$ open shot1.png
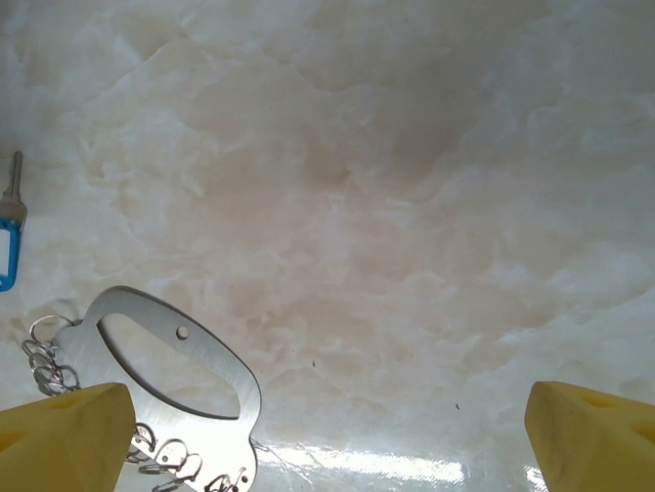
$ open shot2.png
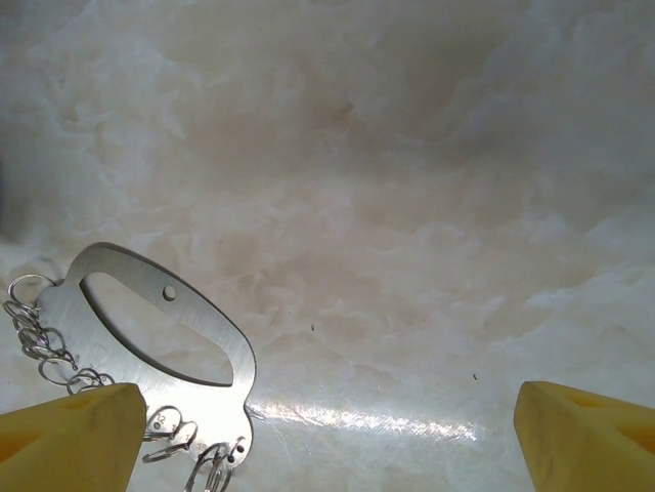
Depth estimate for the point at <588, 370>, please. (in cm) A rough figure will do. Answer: 16 centimetres
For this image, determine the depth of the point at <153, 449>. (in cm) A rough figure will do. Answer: 23 centimetres
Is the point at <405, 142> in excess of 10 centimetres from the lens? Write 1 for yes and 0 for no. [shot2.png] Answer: 1
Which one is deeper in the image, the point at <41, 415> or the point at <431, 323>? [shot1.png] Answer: the point at <431, 323>
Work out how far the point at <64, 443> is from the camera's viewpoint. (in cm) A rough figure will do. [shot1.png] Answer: 7 centimetres
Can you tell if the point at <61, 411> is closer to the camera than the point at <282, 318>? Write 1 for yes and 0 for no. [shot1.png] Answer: 1
